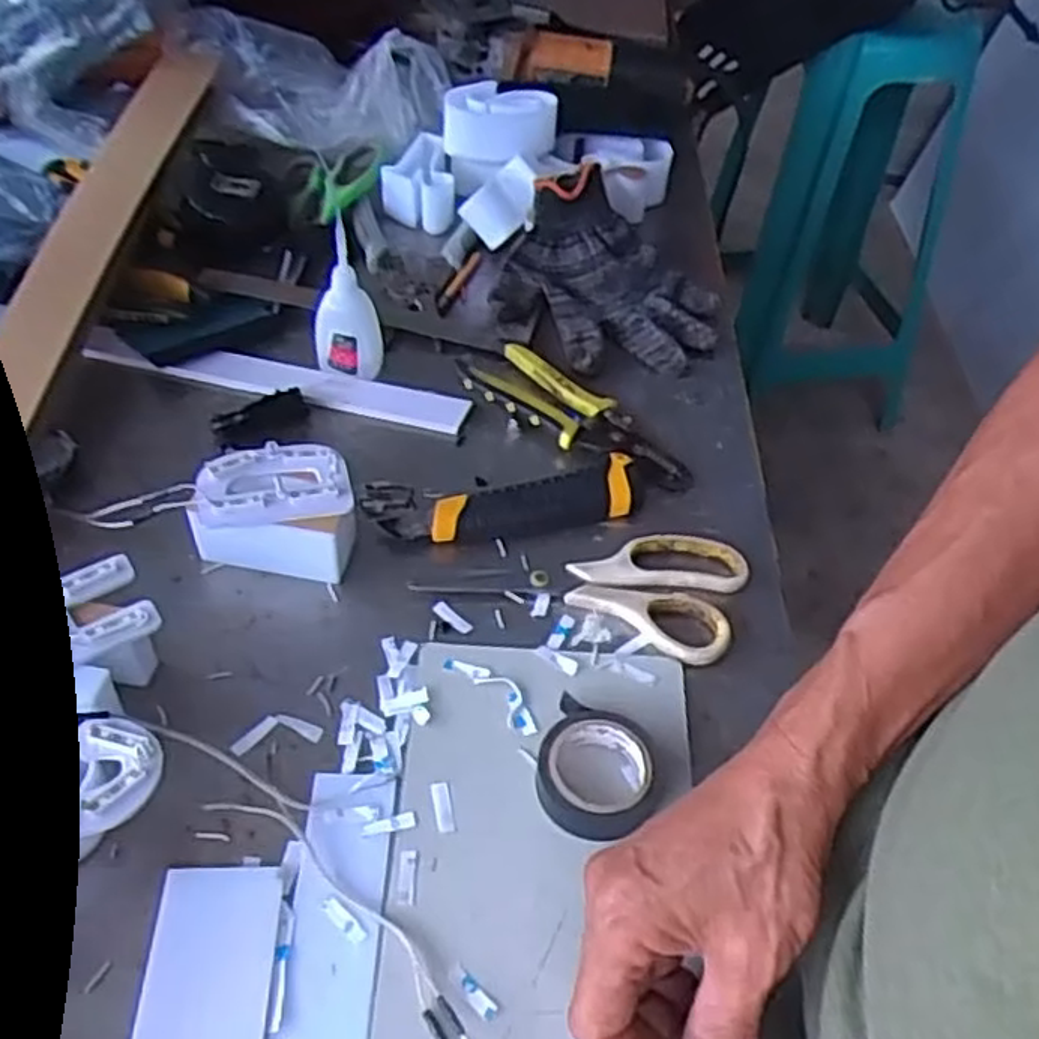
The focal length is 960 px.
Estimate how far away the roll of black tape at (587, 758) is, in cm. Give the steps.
Opposite edges: (595, 709), (595, 842)
Actual size ≈ 6.3 cm
Size in pixels = 842 − 709 = 133 px
Depth = focal length × actual size ÷ size in pixels = 960 × 6.3 ÷ 133 = 45.5 cm
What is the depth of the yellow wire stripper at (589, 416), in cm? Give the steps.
Opposite edges: (469, 359), (685, 490)
Actual size ≈ 16.9 cm
Size in pixels = √((685 − 469)² + (490 − 359)²) = 253 px
Depth = focal length × actual size ÷ size in pixels = 960 × 16.9 ÷ 253 = 64.1 cm
